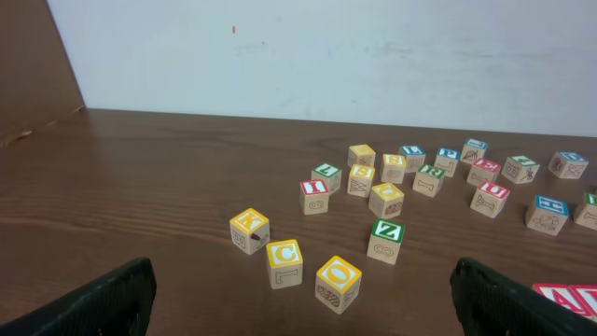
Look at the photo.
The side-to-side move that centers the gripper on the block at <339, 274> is 33 mm right.
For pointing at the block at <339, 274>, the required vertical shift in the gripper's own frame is down.
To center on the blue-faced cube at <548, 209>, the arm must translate right.
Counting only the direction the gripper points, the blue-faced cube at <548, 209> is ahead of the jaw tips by 214 mm.
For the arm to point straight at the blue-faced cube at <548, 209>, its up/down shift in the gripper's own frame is 119 mm down.
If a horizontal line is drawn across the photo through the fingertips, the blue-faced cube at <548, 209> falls above it.
